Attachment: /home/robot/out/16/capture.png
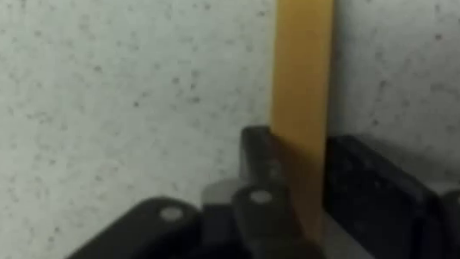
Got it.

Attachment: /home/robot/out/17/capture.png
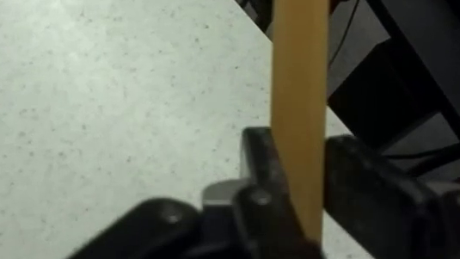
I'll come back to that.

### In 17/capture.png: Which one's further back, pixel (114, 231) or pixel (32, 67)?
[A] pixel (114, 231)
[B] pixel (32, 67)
[B]

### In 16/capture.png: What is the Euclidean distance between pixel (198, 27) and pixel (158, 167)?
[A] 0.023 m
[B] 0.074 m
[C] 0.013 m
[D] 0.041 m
[D]

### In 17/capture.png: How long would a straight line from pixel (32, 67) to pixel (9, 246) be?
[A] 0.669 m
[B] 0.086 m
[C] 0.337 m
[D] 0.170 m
[B]

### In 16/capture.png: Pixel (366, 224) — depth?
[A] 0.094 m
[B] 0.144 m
[B]

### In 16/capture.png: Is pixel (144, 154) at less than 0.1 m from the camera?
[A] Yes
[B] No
[B]

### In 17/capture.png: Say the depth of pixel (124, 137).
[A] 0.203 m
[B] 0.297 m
[B]

